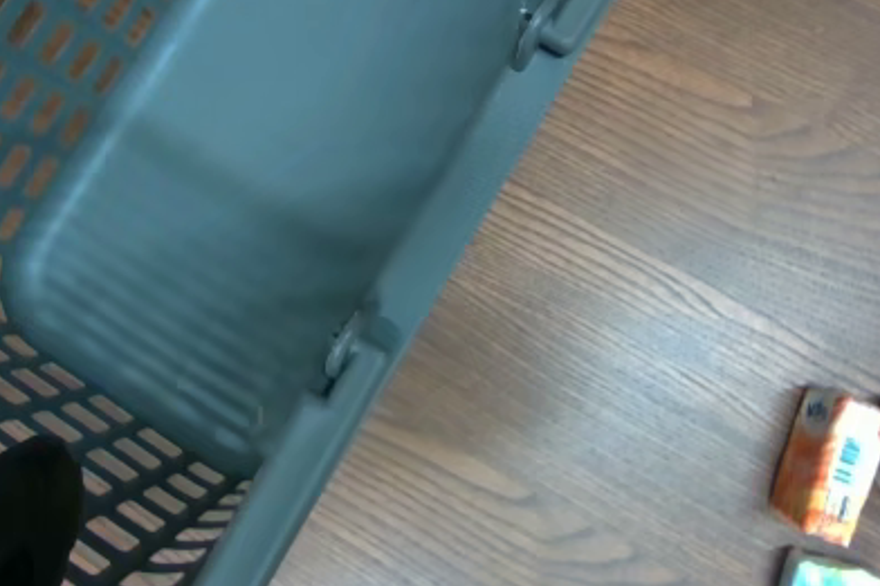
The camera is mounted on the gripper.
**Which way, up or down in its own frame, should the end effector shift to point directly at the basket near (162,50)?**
down

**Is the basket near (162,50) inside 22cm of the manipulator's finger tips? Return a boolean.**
false

